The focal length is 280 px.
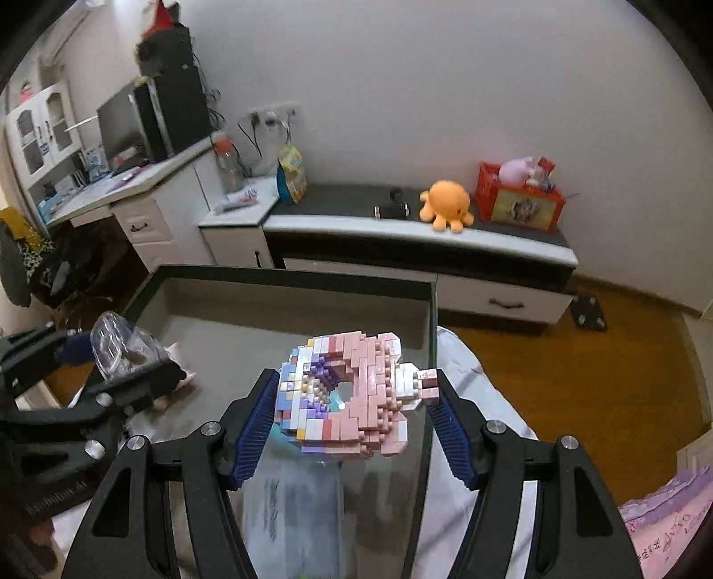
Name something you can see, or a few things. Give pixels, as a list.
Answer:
- pink brick-built model [348,396]

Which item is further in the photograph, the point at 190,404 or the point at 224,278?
the point at 224,278

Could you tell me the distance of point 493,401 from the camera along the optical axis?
0.600 feet

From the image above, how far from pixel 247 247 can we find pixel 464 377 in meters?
0.98

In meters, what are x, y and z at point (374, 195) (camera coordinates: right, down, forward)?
(0.095, -0.434, 1.023)

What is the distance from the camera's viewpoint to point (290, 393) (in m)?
0.10

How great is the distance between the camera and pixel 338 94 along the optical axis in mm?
823

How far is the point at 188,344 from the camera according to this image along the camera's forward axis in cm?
23.5

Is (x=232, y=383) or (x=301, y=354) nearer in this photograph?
(x=301, y=354)

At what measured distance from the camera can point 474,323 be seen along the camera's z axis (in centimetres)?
107.0

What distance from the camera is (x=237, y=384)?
0.21 metres

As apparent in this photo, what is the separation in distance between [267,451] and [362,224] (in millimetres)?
830

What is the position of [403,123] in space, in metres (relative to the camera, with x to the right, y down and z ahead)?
(0.201, -0.695, 0.871)

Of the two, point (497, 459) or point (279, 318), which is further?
point (279, 318)

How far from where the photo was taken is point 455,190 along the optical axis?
0.79m

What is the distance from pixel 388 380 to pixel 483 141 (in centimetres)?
112.0

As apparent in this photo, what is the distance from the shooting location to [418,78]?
71.6 centimetres

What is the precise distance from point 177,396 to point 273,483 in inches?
5.11
